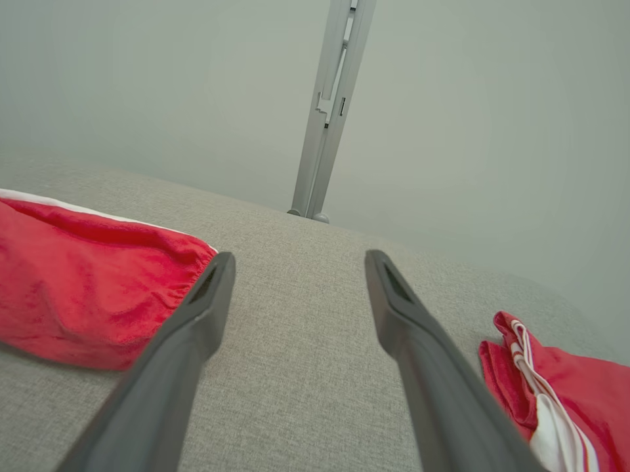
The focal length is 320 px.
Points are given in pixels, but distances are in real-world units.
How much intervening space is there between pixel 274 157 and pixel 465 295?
49.9 cm

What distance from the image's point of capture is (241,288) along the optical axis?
294 millimetres

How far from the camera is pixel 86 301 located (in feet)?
0.616

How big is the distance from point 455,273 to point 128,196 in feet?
1.406

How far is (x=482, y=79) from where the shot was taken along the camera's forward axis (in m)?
0.598

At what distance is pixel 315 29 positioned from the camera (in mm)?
599

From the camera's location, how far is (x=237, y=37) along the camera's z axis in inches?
24.57

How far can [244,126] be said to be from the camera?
70.5 centimetres

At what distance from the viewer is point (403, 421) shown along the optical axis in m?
0.226

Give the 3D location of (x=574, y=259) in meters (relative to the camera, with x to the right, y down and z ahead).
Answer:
(0.541, 0.050, 0.712)

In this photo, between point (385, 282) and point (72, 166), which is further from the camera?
point (72, 166)

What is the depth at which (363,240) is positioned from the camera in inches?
17.65

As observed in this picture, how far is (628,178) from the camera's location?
0.624m

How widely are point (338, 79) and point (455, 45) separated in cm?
21.0

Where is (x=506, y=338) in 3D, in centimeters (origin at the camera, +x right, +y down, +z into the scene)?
(16.2, 8.7, 28.7)

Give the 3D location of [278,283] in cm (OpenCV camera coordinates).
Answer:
(-3.5, 4.6, 31.3)

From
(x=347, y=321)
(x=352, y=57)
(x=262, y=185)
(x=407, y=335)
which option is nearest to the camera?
(x=407, y=335)

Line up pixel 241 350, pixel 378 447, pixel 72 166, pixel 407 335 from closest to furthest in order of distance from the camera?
1. pixel 407 335
2. pixel 378 447
3. pixel 241 350
4. pixel 72 166

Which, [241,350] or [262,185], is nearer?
[241,350]

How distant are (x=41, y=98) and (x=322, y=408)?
1006 mm

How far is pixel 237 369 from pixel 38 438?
119mm

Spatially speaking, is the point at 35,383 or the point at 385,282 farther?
the point at 35,383

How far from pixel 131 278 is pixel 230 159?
581 millimetres
